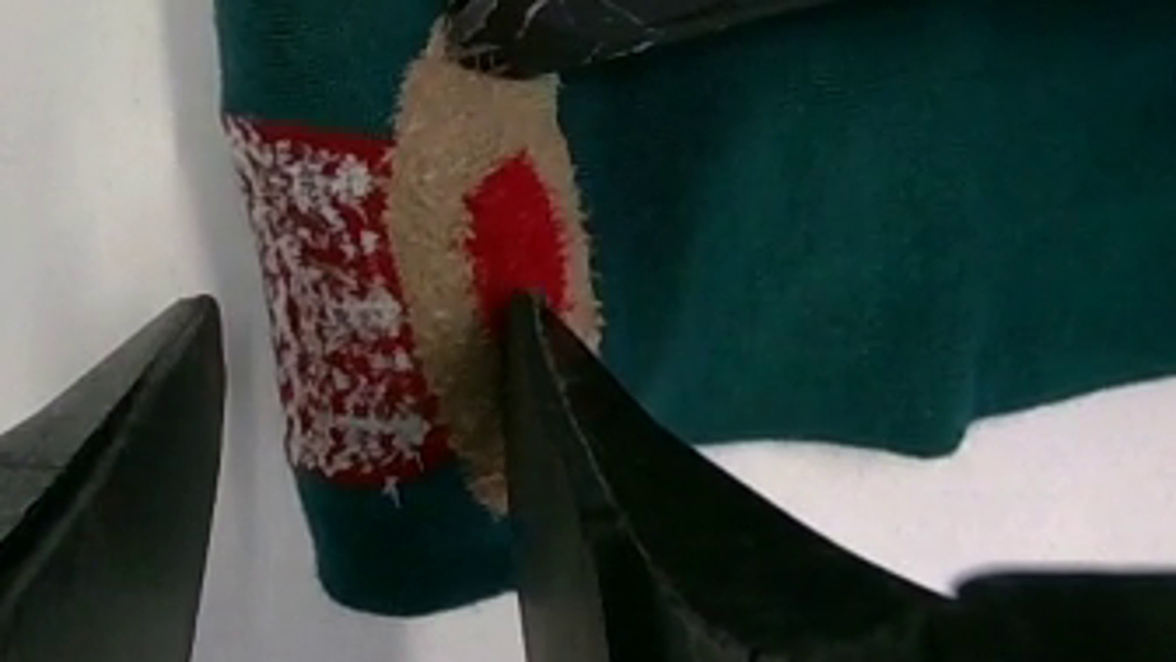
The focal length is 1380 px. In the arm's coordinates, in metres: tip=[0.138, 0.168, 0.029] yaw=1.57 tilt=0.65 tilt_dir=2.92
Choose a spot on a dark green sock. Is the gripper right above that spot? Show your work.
Dark green sock: at (1009, 208)
Spot straight below the gripper: (357, 332)
Offset right in the picture ≈ 0.088 m
Offset up in the picture ≈ 0.004 m
Picture right, in the arm's axes = (cos(yaw), sin(yaw)) = (cos(1.57), sin(1.57)) = (0.001, 1.000)
Picture up, in the arm's axes = (-sin(yaw), cos(yaw)) = (-1.000, 0.001)
Move = offset right × picture right + offset up × picture up = 0.088 × (0.001, 1.000) + 0.004 × (-1.000, 0.001) = (-0.004, 0.088) m
New position = tip + move = (0.138, 0.168) + (-0.004, 0.088) = (0.134, 0.256) m
Length of the move = √((-0.004)² + 0.088²) = 0.088 m
Lined up (within 0.02 m)? 0.088 ≥ 0.02, so no
